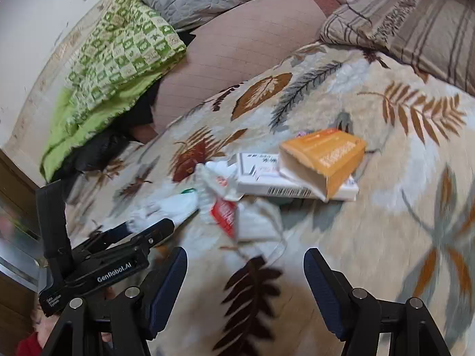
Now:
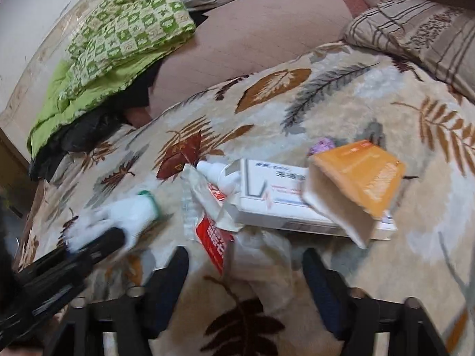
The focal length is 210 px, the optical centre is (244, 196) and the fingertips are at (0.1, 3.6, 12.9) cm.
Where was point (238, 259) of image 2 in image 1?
[242, 222]
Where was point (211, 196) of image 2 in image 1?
[219, 184]
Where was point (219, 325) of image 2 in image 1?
[234, 280]
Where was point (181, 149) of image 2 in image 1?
[191, 155]
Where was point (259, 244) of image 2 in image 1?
[256, 209]
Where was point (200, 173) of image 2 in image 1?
[209, 169]
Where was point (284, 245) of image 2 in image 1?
[274, 209]
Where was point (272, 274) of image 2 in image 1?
[268, 231]
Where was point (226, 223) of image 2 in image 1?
[230, 196]
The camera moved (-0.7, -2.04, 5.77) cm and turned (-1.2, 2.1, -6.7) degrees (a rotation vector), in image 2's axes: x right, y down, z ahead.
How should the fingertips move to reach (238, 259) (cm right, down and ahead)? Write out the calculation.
Match in image 1: (242, 222)
Lens distortion: small
Without the rotation = (242, 222) rotated by (1.2, -2.1, 6.7) degrees = (232, 217)
Disparity in y = 217 - 259 = -42 px
Pixels from centre = 217 - 196 = 21 px
Depth = (focal length × move down - pixels from centre × move ahead) / disparity = (210 × (-2.04) - 21 × 5.77) / (-42) = (-428.4 - 121.17) / (-42) = -549.57 / (-42) = 13.1 cm
Right of the camera = (x - centre x) × depth / focal length = (238 - 244) × 13.1 / 210 = -0.4 cm
Down from the camera = (y - centre y) × depth / focal length = (259 - 196) × 13.1 / 210 = 3.9 cm
From the fingertips = (right, down, depth) - fingertips = (-0.4, 3.9, 13.1) - (0.1, 3.6, 12.9) = (-0.5, 0.3, 0.2) cm
Between the fingers? yes
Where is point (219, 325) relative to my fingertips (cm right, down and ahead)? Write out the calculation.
Match in image 1: (234, 280)
Lens distortion: too large to triangulate
Estimated depth ≈ 13.3 cm
Right of the camera ≈ -1.9 cm
Down from the camera ≈ 9.6 cm
From the fingertips = (right, down, depth) - fingertips = (-1.9, 9.6, 13.3) - (0.1, 3.6, 12.9) = (-2.0, 6.0, 0.4) cm
Between the fingers? no
